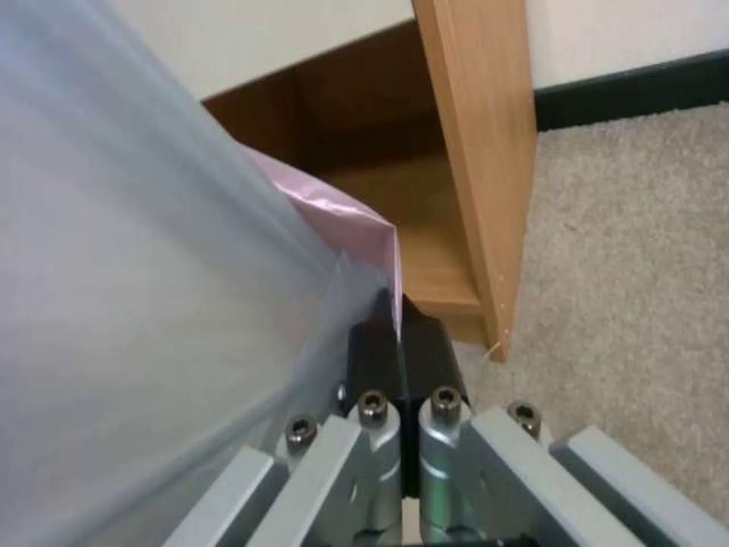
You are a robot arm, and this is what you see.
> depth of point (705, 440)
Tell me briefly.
The distance between the lens and point (705, 440) is 0.299 metres.
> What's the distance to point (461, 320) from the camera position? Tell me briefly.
The depth of point (461, 320) is 0.411 metres.
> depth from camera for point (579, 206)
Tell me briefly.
The picture puts point (579, 206) at a depth of 0.470 metres.
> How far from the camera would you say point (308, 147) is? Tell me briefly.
Point (308, 147) appears at a camera distance of 0.709 metres.
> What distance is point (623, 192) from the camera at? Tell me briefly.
From the lens, point (623, 192) is about 0.454 metres away.
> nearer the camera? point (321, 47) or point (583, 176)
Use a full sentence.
Comparing point (321, 47) with point (583, 176), the nearer to the camera is point (321, 47).
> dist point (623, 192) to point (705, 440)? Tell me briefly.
Going straight from point (623, 192) to point (705, 440) covers 0.239 metres.
